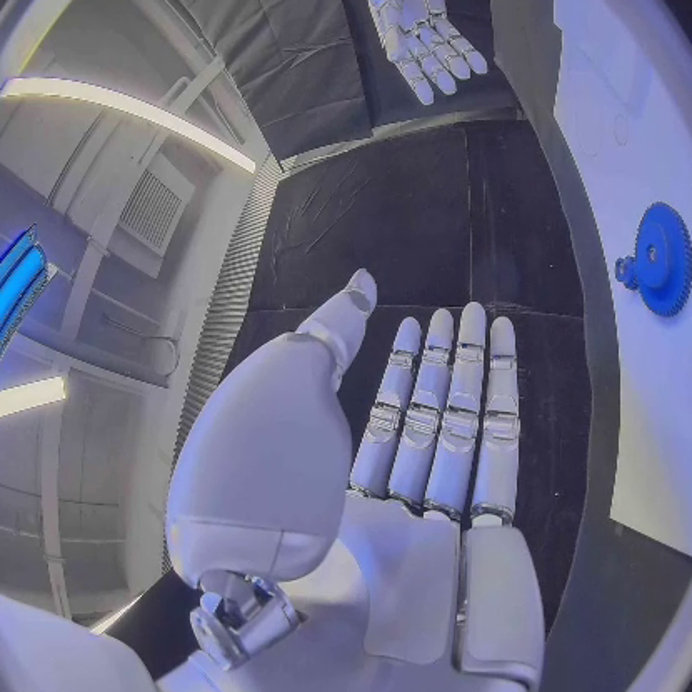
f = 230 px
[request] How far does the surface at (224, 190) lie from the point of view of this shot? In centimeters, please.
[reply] 178.6 centimeters.
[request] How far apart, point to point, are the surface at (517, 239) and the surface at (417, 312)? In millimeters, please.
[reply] My estimate is 417 millimeters.
